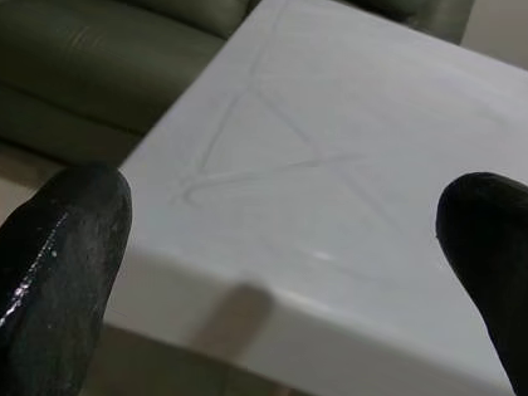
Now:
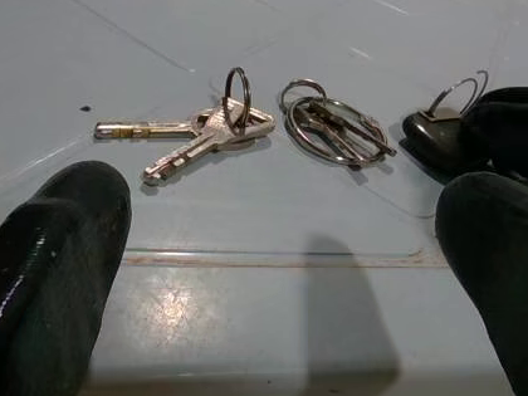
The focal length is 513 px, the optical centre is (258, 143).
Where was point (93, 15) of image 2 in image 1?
[449, 166]
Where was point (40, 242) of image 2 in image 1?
on the gripper
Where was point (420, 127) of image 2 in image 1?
out of view
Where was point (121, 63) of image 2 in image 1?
hidden
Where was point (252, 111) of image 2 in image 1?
out of view
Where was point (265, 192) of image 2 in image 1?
out of view
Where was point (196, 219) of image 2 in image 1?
out of view
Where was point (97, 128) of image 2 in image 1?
hidden
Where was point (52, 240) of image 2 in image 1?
on the gripper
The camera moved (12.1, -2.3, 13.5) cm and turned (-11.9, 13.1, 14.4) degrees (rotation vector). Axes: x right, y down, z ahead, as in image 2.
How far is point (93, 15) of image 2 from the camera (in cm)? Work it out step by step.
Match in image 1: (449, 166)
Lens distortion: small
Without the rotation = (449, 166) rotated by (11.9, -13.1, -14.4) degrees = (314, 29)
Shift in x = 314 - 93 = 221 px
Pixels from centre = 314 - 258 = 56 px
Depth = (focal length * move right - pixels from centre * move ahead) / shift = (513 * 12.1 - 56 * 13.5) / 221 = (6207.3 - 756) / 221 = 5451.3 / 221 = 24.7 cm
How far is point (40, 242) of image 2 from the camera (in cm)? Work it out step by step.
Match in image 1: it moves with the camera, so can't triangulate
Depth by eye ≈ 6.8 cm
